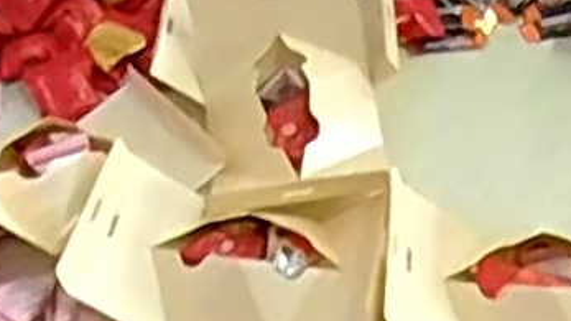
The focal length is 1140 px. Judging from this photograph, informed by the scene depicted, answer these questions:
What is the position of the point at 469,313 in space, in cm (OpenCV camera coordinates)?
(11.5, 9.6, 70.4)

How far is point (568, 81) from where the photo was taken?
2.941ft

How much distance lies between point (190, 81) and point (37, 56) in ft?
0.428

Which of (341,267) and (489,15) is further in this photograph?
(489,15)

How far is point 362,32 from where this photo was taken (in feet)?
2.831

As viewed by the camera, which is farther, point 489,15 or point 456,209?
point 489,15

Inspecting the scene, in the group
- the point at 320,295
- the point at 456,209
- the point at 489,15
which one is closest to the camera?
the point at 320,295

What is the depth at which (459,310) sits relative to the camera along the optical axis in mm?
709

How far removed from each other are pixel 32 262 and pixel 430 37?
1.213 ft

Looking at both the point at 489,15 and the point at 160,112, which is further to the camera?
the point at 489,15

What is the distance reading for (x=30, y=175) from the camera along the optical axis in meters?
0.774

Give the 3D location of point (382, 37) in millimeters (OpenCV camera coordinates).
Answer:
(74, -94, 863)

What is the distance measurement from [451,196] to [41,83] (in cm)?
32.6

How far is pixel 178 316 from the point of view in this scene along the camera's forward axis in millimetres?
729

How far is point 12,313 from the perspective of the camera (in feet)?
2.377

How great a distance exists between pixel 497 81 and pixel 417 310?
0.270 meters

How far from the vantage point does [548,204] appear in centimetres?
79.8

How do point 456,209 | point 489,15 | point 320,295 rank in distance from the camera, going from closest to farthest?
1. point 320,295
2. point 456,209
3. point 489,15

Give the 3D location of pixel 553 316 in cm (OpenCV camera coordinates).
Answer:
(16.4, 9.6, 68.5)

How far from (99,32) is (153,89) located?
9.5 centimetres

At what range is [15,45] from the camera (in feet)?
3.005

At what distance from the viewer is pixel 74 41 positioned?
3.049 ft

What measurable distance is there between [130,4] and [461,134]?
11.79 inches
